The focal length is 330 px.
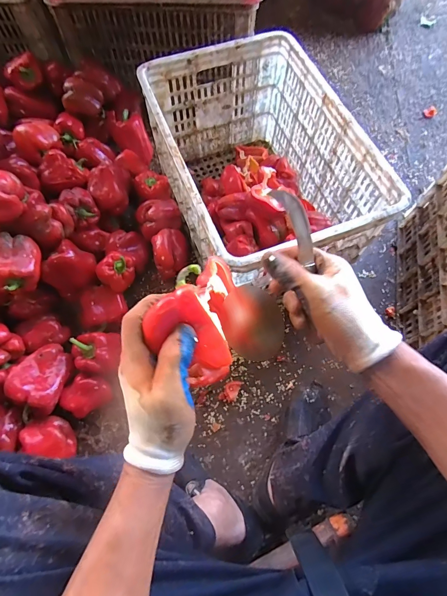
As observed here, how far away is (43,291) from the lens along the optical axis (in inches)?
28.36

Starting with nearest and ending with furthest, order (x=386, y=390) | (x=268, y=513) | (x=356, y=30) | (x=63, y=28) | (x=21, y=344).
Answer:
(x=386, y=390)
(x=268, y=513)
(x=21, y=344)
(x=63, y=28)
(x=356, y=30)

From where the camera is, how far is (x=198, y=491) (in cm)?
54.5

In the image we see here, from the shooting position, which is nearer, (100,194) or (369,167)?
(369,167)

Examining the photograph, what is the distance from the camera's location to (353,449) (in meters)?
0.457

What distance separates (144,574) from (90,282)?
0.533 meters

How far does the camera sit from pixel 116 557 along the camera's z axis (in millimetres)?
258

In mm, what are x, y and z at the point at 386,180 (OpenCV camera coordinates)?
(286, -208, 580)

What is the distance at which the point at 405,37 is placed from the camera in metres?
1.025

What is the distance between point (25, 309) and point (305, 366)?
612mm

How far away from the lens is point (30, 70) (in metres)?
0.821

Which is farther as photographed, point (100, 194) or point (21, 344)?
point (100, 194)

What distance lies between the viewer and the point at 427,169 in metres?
0.864

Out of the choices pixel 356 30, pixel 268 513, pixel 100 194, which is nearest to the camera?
pixel 268 513

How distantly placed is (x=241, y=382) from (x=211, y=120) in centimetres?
64.5

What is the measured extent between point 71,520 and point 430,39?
56.69 inches

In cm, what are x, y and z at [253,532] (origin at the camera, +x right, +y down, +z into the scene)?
(5.3, 40.7, 57.3)

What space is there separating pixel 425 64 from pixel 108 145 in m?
0.953

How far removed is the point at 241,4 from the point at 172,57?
229 millimetres

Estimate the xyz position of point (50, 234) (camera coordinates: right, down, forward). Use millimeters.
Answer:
(-347, -127, 661)

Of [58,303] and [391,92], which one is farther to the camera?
[391,92]

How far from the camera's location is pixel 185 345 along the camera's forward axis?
290mm

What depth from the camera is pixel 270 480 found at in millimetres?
562
